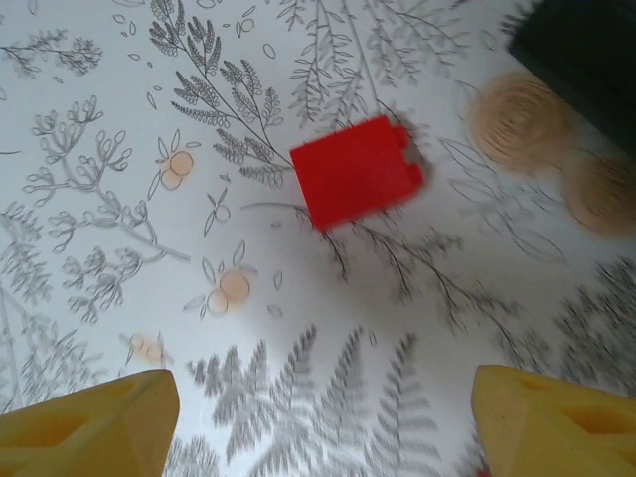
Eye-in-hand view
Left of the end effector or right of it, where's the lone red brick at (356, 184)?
right
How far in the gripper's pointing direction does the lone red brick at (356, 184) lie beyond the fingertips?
0.065 m
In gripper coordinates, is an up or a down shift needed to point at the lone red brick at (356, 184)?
up
